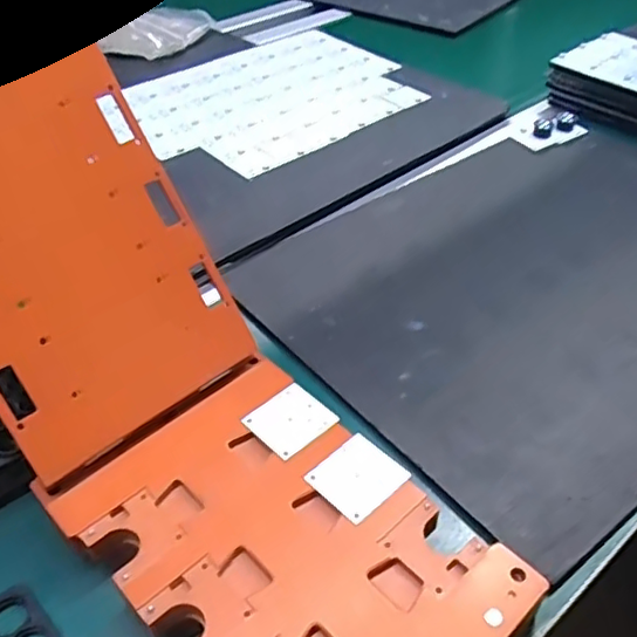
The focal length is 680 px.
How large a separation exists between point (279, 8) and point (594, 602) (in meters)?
0.986

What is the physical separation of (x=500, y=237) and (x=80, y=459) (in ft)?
1.373

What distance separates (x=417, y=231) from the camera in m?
0.633

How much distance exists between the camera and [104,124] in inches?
16.66

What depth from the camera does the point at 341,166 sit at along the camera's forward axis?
2.312ft

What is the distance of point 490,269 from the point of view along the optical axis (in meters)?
0.595

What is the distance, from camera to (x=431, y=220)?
0.645m

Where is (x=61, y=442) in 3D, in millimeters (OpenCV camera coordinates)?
(-149, 72, 392)

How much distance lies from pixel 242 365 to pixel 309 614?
179 mm

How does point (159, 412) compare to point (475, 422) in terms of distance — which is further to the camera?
point (475, 422)

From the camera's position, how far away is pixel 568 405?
47.9 centimetres

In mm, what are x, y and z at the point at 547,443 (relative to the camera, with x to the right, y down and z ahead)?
(155, 85, 458)

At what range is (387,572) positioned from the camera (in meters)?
0.364

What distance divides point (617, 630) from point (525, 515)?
57.9cm

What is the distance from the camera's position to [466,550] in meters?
0.367

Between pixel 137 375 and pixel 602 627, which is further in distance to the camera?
pixel 602 627

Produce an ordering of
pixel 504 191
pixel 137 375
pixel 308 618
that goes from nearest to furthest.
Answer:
pixel 308 618 → pixel 137 375 → pixel 504 191

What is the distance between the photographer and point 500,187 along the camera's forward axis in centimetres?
68.9

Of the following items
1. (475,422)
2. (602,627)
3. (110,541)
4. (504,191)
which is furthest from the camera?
(602,627)

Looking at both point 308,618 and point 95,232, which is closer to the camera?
point 308,618

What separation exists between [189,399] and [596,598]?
694mm

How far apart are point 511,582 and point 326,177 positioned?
0.453 m

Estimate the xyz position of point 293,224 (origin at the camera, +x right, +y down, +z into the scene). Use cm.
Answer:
(-2.4, -9.1, 65.2)
